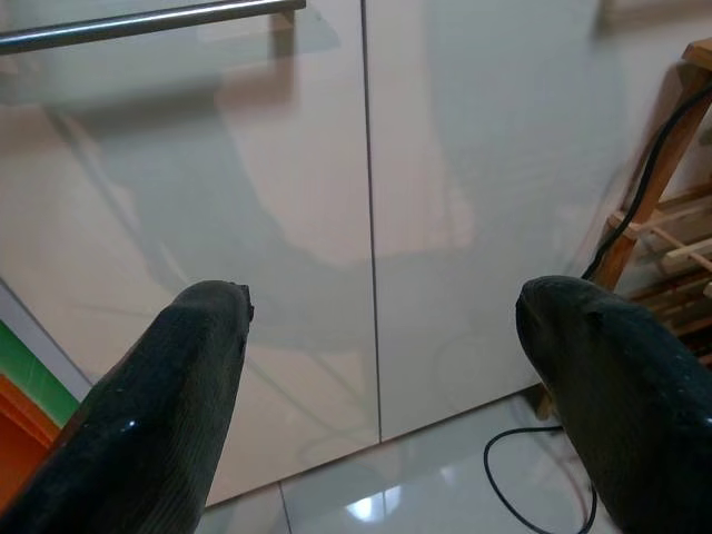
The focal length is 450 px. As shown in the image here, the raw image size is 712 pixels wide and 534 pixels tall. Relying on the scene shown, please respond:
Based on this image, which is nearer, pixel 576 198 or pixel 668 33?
pixel 668 33

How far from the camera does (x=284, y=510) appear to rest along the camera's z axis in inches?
27.40

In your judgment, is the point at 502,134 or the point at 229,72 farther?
the point at 502,134

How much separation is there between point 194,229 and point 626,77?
1.254 feet

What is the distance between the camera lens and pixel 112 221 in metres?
0.32

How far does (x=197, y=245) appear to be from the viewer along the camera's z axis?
353mm

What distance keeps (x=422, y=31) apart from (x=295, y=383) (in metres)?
0.38

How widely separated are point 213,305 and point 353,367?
1.518 ft

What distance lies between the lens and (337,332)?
18.73 inches

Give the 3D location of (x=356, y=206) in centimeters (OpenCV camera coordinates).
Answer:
(0.1, -4.4, 37.9)

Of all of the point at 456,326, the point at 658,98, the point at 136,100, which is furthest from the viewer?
the point at 456,326

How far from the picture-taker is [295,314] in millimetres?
438

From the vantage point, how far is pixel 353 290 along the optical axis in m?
0.44

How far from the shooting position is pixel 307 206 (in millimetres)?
363

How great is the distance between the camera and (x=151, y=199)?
318mm

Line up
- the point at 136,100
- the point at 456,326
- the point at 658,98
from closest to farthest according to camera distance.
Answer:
the point at 136,100, the point at 658,98, the point at 456,326

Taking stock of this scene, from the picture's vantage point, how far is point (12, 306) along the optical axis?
0.34 m

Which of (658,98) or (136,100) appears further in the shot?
(658,98)

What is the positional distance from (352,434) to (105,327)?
0.38m

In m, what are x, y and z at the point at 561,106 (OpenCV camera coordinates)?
(0.176, -0.130, 0.379)

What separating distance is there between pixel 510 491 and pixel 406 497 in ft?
0.54

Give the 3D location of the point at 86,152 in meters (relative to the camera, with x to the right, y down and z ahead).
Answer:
(-0.171, -0.067, 0.283)

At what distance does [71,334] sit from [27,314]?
37mm
